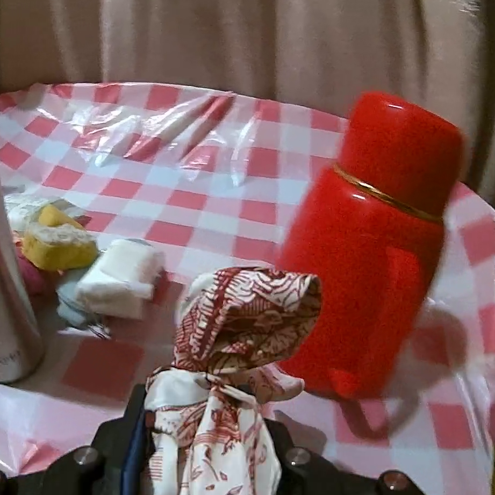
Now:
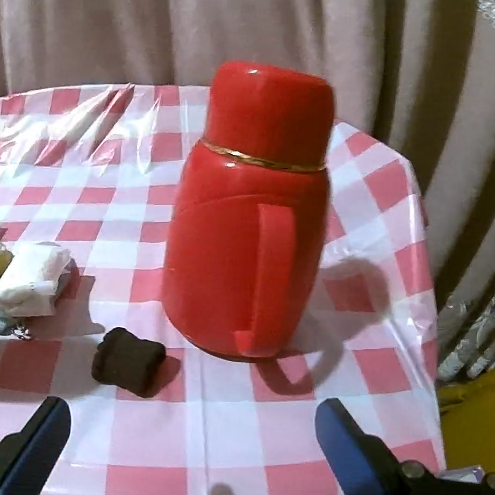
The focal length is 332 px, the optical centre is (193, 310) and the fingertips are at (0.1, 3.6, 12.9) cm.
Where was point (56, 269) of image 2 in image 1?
[150, 271]
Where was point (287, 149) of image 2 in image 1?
[417, 192]
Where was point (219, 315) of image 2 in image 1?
[324, 350]
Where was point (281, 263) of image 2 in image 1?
[400, 310]
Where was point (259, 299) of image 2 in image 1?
[370, 342]
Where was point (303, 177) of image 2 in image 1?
[426, 223]
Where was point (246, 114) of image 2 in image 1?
[383, 149]
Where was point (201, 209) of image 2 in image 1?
[325, 239]
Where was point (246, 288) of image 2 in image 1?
[358, 329]
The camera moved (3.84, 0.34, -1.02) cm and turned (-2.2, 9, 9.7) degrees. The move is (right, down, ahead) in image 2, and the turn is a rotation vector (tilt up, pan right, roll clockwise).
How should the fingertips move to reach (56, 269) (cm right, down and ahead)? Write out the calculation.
Same point in image 1: (150, 271)
Lens distortion: too large to triangulate
Estimated depth ≈ 28.4 cm
Right of the camera ≈ -12.5 cm
Down from the camera ≈ -3.7 cm
From the fingertips = (right, down, depth) - fingertips = (-12.5, -3.7, 28.4) - (0.1, 3.6, 12.9) = (-12.6, -7.3, 15.5) cm
Between the fingers? no
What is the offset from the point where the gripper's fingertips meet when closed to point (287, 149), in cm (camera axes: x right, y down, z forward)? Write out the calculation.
Same point in image 1: (417, 192)
Lens distortion: too large to triangulate
Estimated depth ≈ 18.0 cm
Right of the camera ≈ 5.8 cm
Down from the camera ≈ -9.8 cm
From the fingertips = (right, down, depth) - fingertips = (5.8, -9.8, 18.0) - (0.1, 3.6, 12.9) = (5.7, -13.4, 5.1) cm
Between the fingers? no
